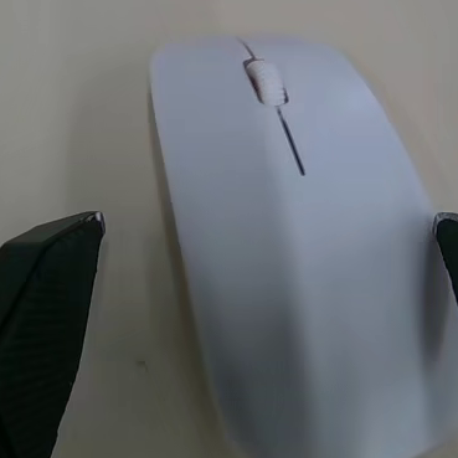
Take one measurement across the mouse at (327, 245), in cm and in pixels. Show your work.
Actual size ~ 5.1 cm
Edge pixels: (187, 281), (432, 219)
Size in pixels = sqrt((432 - 187)**2 + (281 - 219)**2) = 253 px
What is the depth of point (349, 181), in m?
0.10
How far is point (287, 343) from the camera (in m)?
0.08
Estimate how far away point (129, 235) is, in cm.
11.7
